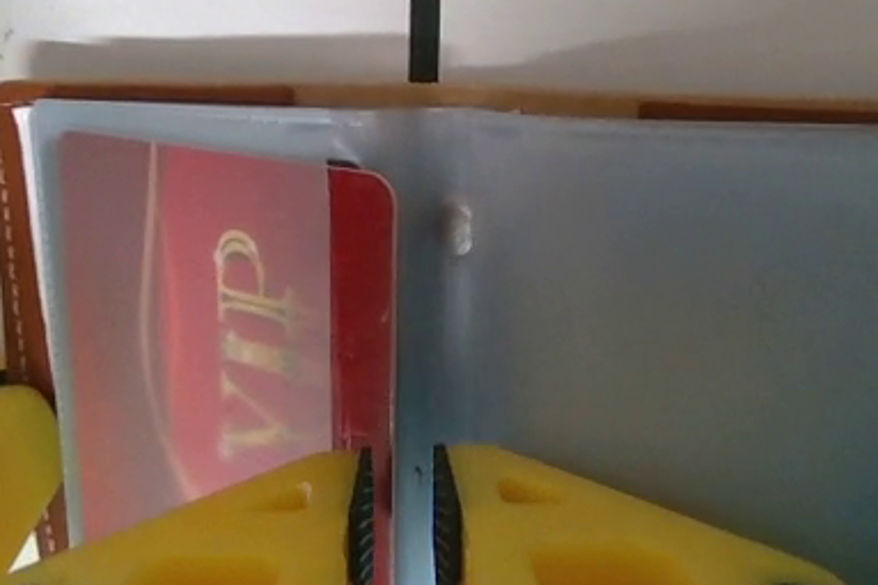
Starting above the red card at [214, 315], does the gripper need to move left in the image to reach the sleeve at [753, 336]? no
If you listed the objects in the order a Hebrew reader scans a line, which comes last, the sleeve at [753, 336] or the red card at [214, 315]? the red card
